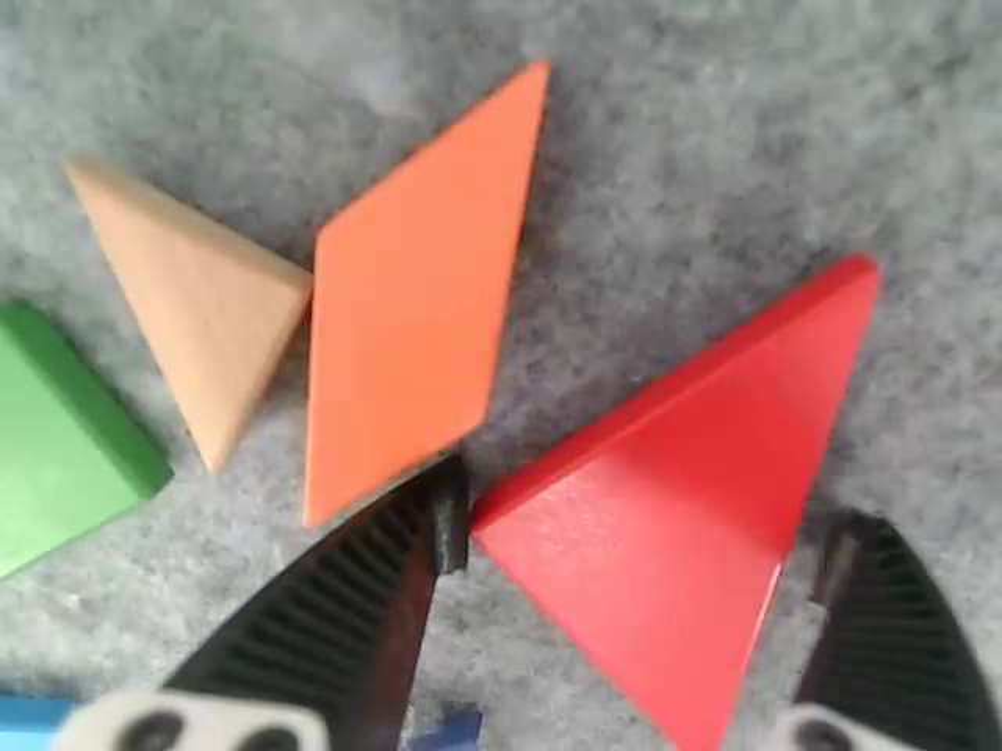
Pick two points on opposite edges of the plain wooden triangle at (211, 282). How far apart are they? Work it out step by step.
Actual span ~ 2.2 cm
Opposite edges: (136, 318), (273, 253)
Apparent span = sqrt((273 - 136)**2 + (318 - 253)**2) = 152 px
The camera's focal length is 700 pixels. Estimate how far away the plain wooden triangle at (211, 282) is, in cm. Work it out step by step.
Distance from the camera = focal length * actual span / apparent span = 700 * 2.2 / 152 = 10.1 cm
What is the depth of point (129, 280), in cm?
10.0
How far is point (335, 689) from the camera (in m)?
0.08
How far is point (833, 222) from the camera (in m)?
0.10
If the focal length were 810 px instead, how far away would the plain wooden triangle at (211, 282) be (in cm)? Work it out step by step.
Distance from the camera = focal length * actual span / apparent span = 810 * 2.2 / 152 = 11.7 cm
